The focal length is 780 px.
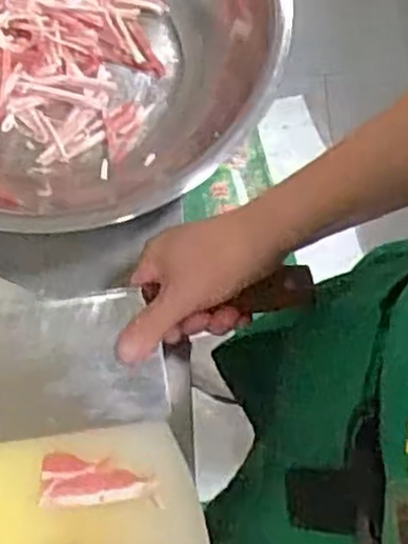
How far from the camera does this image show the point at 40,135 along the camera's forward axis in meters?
0.660

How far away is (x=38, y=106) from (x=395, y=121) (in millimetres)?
325

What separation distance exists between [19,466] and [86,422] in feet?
0.175

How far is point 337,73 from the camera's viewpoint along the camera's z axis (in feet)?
6.100

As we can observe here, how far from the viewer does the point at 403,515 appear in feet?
1.115

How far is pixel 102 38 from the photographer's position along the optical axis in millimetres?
692

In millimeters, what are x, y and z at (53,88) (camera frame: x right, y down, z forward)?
(-132, -160, 664)

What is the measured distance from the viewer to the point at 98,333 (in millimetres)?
554

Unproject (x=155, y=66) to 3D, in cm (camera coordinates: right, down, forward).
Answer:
(-4.5, -18.8, 69.8)

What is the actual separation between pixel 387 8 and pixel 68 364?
1585mm

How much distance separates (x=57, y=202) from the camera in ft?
2.063

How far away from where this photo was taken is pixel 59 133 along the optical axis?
66.2cm

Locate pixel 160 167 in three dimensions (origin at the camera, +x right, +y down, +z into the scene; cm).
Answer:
(-3.8, -9.1, 66.8)

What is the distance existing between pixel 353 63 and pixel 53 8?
4.238 feet

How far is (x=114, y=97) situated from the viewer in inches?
26.46

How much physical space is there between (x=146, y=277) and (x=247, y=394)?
0.764 ft

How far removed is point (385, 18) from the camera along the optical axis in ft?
6.138

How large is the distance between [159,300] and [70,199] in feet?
0.488
